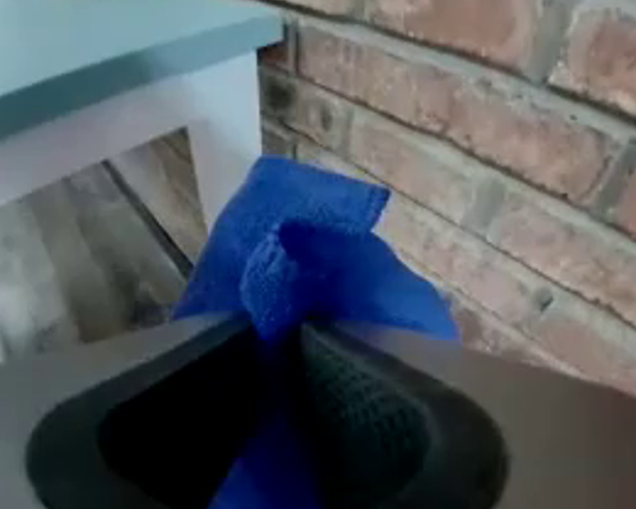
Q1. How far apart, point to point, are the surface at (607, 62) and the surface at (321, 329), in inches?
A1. My estimate is 6.9 in.

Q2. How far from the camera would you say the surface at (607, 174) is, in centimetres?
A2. Depth: 17.2 cm.

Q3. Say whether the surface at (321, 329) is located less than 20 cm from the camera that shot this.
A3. Yes

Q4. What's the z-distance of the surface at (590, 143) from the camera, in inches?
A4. It's roughly 6.6 in from the lens.

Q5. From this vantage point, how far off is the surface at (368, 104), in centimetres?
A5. 25.3 cm, roughly.

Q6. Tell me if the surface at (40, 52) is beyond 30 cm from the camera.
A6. No

